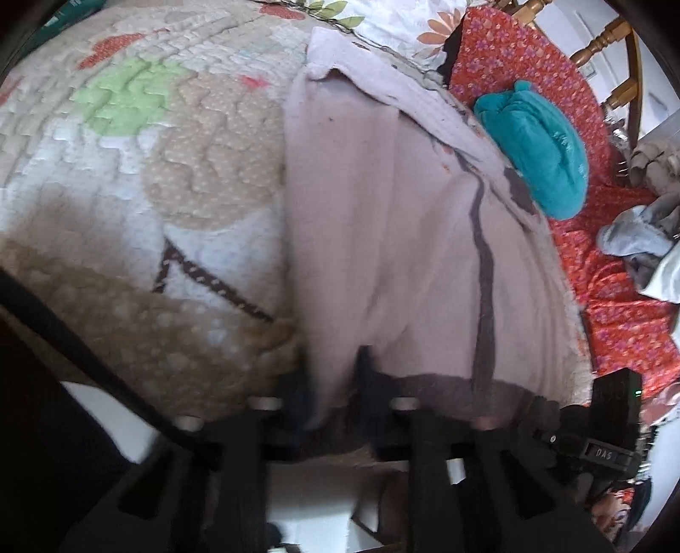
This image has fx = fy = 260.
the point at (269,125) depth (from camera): 0.136 metres
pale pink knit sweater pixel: (404,255)
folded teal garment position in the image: (535,144)
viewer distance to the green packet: not in the image
